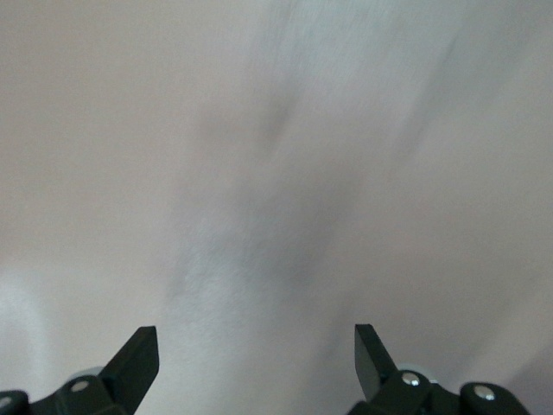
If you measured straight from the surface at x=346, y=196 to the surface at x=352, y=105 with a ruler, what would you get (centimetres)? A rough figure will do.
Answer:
The distance is about 7 centimetres.
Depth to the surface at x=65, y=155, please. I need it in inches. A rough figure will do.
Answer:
I'd say 10 inches.
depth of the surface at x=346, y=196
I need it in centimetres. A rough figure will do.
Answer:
Its depth is about 25 centimetres.
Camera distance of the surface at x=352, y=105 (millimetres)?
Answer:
It's about 229 millimetres away.
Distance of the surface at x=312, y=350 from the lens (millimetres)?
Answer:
Roughly 301 millimetres.
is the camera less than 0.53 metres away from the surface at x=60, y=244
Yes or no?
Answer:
Yes
